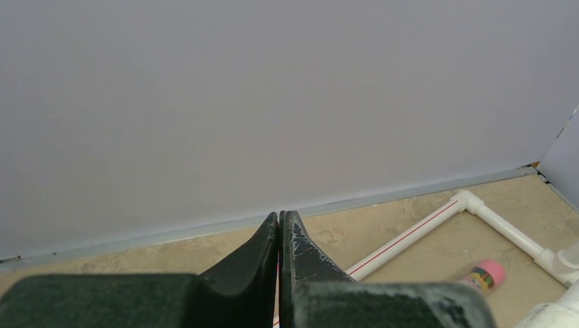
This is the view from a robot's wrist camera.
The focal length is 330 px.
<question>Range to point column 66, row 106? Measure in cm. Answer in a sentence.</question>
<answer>Point column 66, row 106 has a depth from the camera of 42.1 centimetres.</answer>
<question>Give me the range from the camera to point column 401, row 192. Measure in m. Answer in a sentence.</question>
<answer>The z-distance from the camera to point column 401, row 192 is 0.677 metres.</answer>
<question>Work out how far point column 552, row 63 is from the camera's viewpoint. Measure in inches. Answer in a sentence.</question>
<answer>Measured from the camera, point column 552, row 63 is 21.9 inches away.</answer>
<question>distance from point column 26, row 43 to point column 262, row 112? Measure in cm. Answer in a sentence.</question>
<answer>Measured point to point, point column 26, row 43 and point column 262, row 112 are 28.3 centimetres apart.</answer>
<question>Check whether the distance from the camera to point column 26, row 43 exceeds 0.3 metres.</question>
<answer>yes</answer>
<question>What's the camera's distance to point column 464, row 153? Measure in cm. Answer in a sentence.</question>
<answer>The depth of point column 464, row 153 is 66.6 centimetres.</answer>
